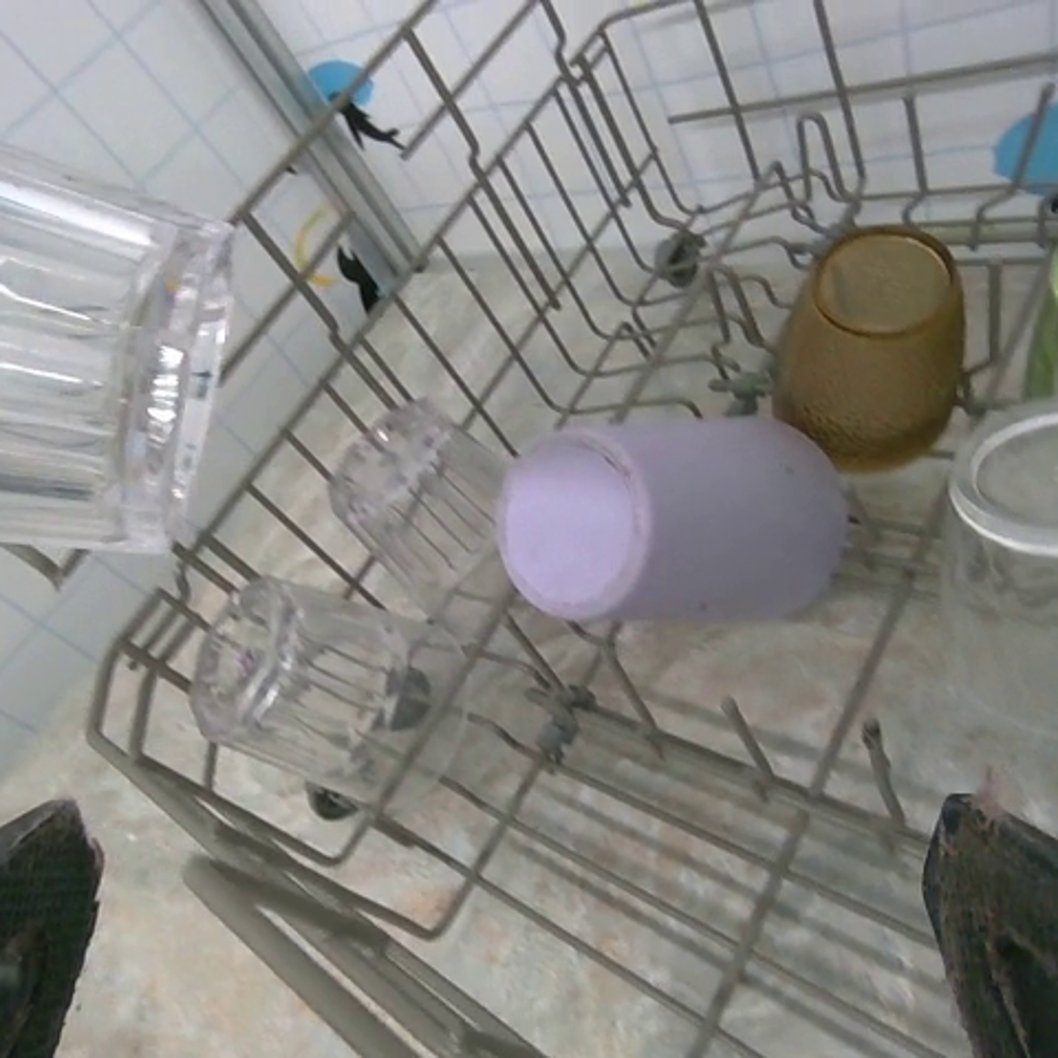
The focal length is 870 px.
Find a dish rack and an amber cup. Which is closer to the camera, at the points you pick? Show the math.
Dish rack: pixel (699, 858), depth ≈ 33.7 cm
Amber cup: pixel (871, 340), depth ≈ 29.5 cm
Comparison: 29.5 < 33.7
Answer: amber cup
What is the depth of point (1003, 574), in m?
0.233
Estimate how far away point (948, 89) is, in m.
0.445
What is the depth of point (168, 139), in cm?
68.2
